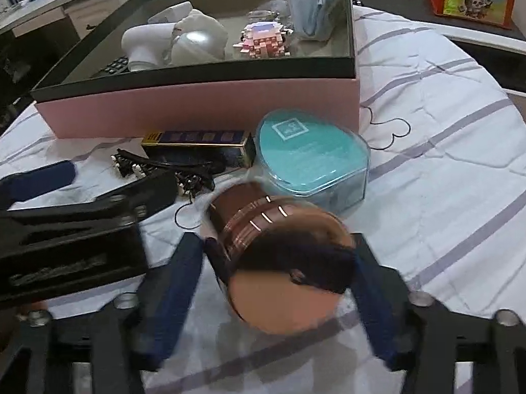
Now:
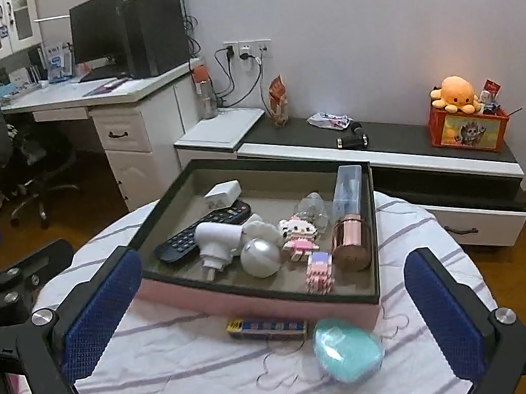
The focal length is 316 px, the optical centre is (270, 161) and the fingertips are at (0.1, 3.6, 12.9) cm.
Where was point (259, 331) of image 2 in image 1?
[183, 144]
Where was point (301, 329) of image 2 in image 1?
[241, 141]
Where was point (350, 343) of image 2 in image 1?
[314, 136]
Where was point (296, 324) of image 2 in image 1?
[234, 135]
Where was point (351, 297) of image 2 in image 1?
[311, 60]
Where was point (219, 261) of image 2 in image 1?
[147, 65]
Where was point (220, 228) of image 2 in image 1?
[149, 28]
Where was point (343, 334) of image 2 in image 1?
[305, 127]
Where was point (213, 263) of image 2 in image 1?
[139, 67]
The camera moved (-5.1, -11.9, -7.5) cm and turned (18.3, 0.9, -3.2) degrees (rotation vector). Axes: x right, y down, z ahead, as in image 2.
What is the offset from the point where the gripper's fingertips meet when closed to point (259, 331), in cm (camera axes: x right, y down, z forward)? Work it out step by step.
Match in image 1: (183, 144)
Lens distortion: too large to triangulate
Estimated depth ≈ 27.5 cm
Right of the camera ≈ -1.0 cm
Down from the camera ≈ 16.5 cm
Offset = (right, down, depth) − fingertips = (-1.0, 16.5, 27.5) − (0.1, 3.6, 12.9) = (-1.1, 12.9, 14.6) cm
Between the fingers? no
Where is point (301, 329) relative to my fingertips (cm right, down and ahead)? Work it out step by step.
Match in image 1: (241, 141)
Lens distortion: too large to triangulate
Estimated depth ≈ 27.1 cm
Right of the camera ≈ 3.0 cm
Down from the camera ≈ 16.2 cm
Offset = (right, down, depth) − fingertips = (3.0, 16.2, 27.1) − (0.1, 3.6, 12.9) = (2.9, 12.6, 14.2) cm
Between the fingers? no
